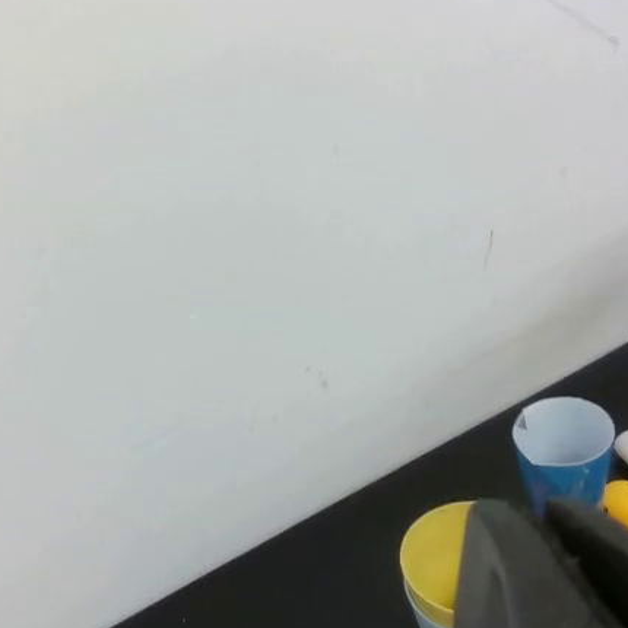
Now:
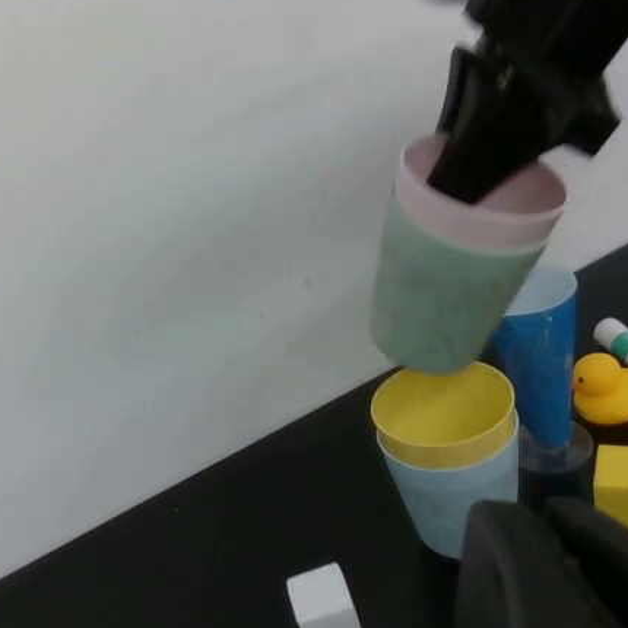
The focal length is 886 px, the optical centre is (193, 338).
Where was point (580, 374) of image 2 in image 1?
[604, 502]
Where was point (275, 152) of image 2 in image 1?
[298, 261]
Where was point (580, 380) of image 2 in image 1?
[605, 510]
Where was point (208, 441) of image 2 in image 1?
[214, 542]
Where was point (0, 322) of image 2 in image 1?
[7, 439]
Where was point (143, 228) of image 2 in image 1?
[160, 341]
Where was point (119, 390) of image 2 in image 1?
[126, 498]
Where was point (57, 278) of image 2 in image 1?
[68, 393]
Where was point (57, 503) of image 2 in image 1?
[58, 610]
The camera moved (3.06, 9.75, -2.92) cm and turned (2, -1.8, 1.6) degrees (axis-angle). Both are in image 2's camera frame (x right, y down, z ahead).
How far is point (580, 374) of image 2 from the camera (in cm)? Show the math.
Match in image 1: (604, 502)
Lens distortion: small
Without the rotation = (604, 502) rotated by (-2, 1.8, -1.6) degrees = (646, 525)
Disparity in y = 525 - 374 = 151 px
Pixels from centre = 525 - 338 = 187 px
Depth = (focal length * move down - pixels from centre * move ahead) / disparity = (886 * 9.75 - 187 * (-2.92)) / 151 = (8638.5 - (-546.04)) / 151 = 9184.54 / 151 = 60.8 cm
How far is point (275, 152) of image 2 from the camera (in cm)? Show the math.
Match in image 1: (298, 261)
Lens distortion: small
Without the rotation = (298, 261) rotated by (-2, 1.8, -1.6) degrees = (324, 289)
Disparity in y = 289 - 152 = 137 px
Pixels from centre = 289 - 338 = -49 px
Depth = (focal length * move down - pixels from centre * move ahead) / disparity = (886 * 9.75 - (-49) * (-2.92)) / 137 = (8638.5 - 143.08) / 137 = 8495.42 / 137 = 62.0 cm
